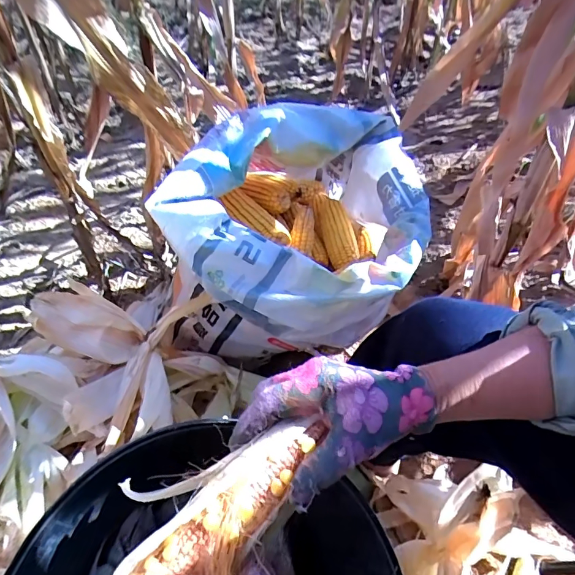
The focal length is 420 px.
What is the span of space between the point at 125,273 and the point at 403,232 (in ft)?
2.639

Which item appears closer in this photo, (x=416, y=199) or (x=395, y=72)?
(x=416, y=199)

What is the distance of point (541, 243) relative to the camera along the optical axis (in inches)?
22.56

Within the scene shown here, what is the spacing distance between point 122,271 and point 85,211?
279 mm

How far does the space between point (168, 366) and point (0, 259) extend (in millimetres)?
795

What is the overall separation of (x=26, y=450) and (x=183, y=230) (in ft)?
1.275

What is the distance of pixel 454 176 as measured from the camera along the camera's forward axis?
130.2 cm

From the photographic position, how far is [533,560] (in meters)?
0.561

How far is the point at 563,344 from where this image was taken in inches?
11.77

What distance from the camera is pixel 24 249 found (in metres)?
1.174

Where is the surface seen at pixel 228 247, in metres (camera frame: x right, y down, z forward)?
(-0.067, -0.046, 0.483)

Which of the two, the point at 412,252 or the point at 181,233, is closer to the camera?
the point at 181,233

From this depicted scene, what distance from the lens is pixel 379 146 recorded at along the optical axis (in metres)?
0.634

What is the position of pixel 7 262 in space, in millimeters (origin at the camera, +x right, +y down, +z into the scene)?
(-764, -69, 1142)

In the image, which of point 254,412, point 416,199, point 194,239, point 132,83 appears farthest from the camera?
point 132,83

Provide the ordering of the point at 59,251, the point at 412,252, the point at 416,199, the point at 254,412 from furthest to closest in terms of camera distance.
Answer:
the point at 59,251, the point at 416,199, the point at 412,252, the point at 254,412

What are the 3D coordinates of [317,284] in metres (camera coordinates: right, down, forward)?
(0.035, -0.004, 0.483)

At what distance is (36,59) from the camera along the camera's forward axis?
1485 millimetres

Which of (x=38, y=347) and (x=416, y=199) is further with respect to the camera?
(x=38, y=347)

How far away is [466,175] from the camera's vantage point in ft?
4.224

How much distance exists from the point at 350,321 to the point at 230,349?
0.236 m

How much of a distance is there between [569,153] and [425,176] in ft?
2.851

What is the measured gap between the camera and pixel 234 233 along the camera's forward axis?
0.492 metres
